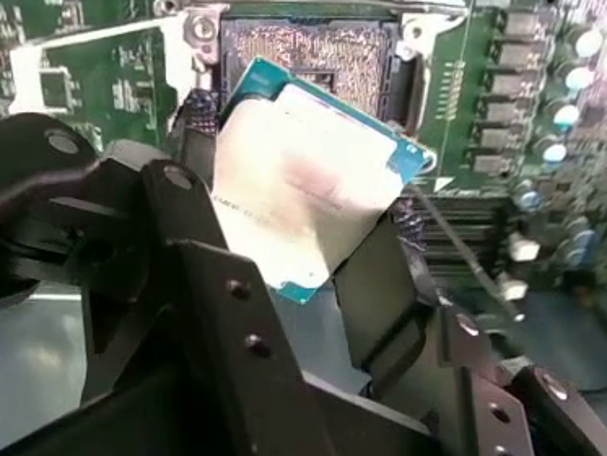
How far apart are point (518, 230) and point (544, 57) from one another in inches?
2.54

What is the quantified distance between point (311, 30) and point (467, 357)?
0.448 ft

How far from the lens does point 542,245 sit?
10.89 inches

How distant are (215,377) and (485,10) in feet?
0.611

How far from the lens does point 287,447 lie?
0.216 ft

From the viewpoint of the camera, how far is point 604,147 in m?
0.253

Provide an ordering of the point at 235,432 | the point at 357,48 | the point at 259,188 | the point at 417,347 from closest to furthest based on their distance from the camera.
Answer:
the point at 235,432, the point at 417,347, the point at 259,188, the point at 357,48

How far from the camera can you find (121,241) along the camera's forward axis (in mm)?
103

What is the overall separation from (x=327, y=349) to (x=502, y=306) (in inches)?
3.06

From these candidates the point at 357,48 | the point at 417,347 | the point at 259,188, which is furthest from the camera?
the point at 357,48

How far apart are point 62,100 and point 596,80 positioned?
0.623 feet

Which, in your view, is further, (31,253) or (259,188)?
(259,188)

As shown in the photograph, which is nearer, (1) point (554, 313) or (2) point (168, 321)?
(2) point (168, 321)

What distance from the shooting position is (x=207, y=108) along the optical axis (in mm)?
138

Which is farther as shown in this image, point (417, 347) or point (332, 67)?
point (332, 67)

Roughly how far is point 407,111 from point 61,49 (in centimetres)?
12.4

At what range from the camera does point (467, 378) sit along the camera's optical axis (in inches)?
3.95

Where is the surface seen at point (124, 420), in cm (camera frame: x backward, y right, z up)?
(-6.8, -1.9, -2.1)

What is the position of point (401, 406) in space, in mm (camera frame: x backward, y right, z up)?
(-112, 16, -30)

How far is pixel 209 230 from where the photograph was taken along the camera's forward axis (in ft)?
0.330

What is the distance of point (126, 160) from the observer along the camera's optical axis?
116 millimetres

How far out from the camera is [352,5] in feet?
0.703

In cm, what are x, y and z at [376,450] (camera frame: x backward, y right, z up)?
(-8.3, 0.9, -2.8)
